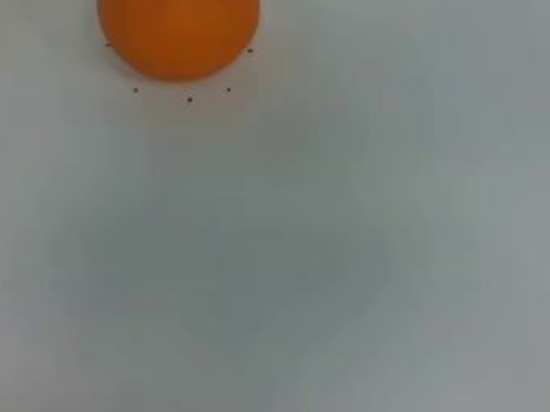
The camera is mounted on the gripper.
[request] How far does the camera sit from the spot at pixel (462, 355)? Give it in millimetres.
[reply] Around 413 mm.
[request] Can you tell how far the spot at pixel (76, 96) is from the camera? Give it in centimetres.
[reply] 49.4 cm, roughly.
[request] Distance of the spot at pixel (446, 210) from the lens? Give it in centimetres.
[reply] Around 45.7 cm.
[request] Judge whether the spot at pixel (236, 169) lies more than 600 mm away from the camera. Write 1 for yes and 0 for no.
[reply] 0
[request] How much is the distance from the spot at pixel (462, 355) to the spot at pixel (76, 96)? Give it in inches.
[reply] It comes to 9.0 in.
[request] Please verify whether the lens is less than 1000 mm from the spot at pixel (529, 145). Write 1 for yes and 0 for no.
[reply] 1
